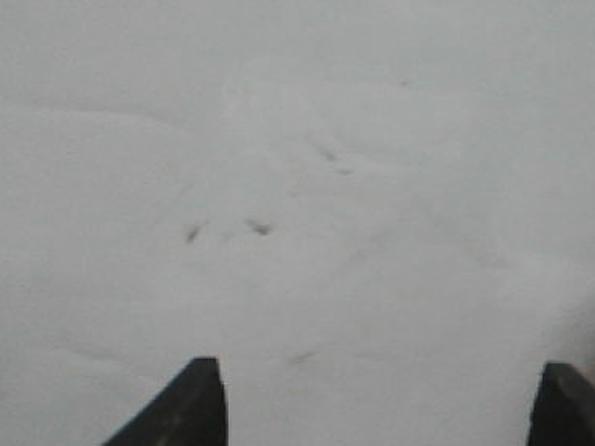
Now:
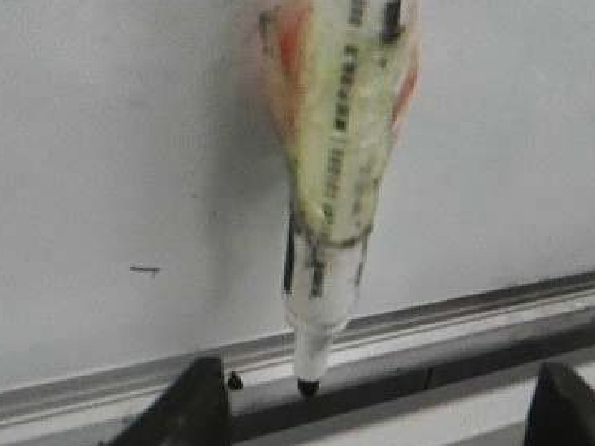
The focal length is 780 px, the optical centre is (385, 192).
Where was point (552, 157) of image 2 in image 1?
out of view
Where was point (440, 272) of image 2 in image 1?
out of view
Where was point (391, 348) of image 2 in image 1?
out of view
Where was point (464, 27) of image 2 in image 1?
out of view
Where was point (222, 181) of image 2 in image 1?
hidden
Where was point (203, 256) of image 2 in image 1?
out of view
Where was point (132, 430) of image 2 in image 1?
on the gripper
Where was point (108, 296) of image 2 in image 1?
out of view
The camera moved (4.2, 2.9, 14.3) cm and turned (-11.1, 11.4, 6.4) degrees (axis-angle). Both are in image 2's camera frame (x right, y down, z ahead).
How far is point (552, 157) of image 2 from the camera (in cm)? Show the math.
Match in image 1: out of view, so can't triangulate
Depth ~ 18.7 cm
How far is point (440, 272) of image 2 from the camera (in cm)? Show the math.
Match in image 1: out of view, so can't triangulate
Depth ~ 19.3 cm
